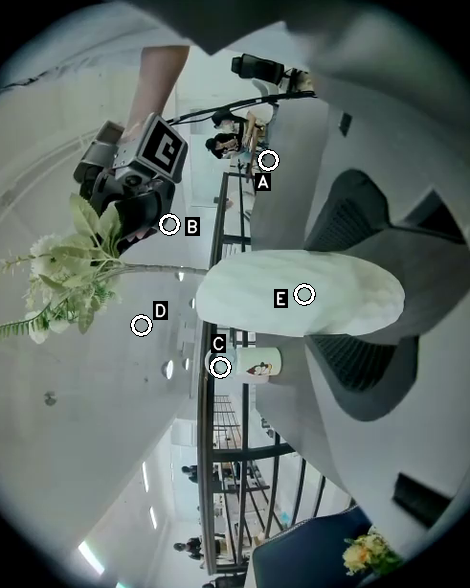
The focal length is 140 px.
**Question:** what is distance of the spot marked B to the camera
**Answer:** 4.322 m

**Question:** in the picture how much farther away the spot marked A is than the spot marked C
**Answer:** 0.173 m

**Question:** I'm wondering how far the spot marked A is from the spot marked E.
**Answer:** 0.825 m

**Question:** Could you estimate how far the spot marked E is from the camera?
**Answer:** 0.085 m

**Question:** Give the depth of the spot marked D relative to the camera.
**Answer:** 3.932 m

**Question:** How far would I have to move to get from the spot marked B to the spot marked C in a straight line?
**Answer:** 5.156 m

